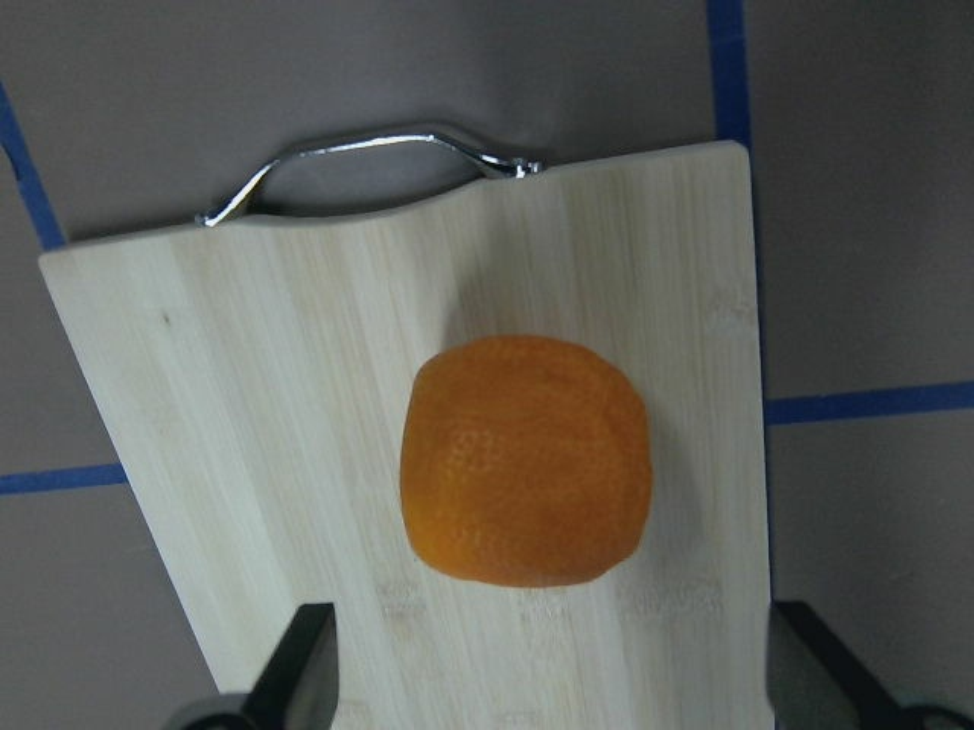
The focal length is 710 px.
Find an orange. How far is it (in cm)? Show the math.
Position in the image: (525, 475)
Endpoints: (525, 336), (525, 586)
Apparent size = 586 - 336 = 250 px
Real size: about 6.7 cm
Distance from the camera = focal length * real size / apparent size = 710 * 6.7 / 250 = 19.0 cm
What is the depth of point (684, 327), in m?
0.223
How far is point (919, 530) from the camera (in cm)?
25.0
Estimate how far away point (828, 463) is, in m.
0.246
